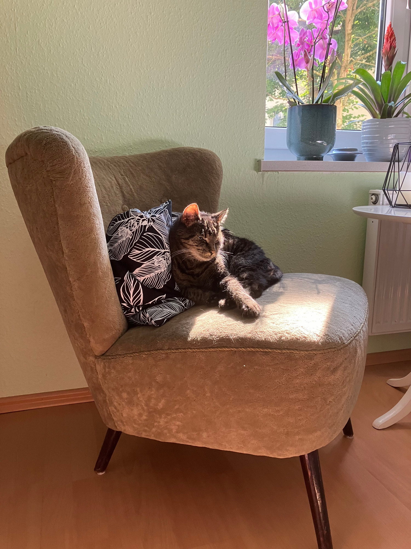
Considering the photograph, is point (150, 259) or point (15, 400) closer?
point (150, 259)

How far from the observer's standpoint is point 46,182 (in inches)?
30.2

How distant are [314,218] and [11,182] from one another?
120 cm

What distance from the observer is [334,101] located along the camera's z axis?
158 cm

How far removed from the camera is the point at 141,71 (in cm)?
137

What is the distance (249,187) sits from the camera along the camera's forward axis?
1562mm

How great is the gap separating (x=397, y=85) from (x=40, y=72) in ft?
4.45

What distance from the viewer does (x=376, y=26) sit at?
5.99 feet

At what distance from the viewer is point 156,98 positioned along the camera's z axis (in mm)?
1402

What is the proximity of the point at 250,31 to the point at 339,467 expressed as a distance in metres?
1.49

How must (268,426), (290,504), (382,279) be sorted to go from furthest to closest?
(382,279), (290,504), (268,426)

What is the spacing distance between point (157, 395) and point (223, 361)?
0.58 feet

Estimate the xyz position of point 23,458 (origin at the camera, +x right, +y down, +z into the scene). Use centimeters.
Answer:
(-56, 57, 123)

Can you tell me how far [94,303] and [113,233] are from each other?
249 millimetres

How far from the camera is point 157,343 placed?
0.87 meters

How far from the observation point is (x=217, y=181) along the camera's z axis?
53.2 inches

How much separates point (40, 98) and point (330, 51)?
1195mm

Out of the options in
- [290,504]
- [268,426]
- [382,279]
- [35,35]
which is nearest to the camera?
[268,426]

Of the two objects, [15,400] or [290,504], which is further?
[15,400]

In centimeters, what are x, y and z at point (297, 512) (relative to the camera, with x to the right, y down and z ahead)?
(23, 60, 100)

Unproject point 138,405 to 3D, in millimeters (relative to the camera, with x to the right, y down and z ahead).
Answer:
(-152, 299, 905)

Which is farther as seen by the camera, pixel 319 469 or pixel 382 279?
pixel 382 279

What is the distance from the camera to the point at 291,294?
107 cm
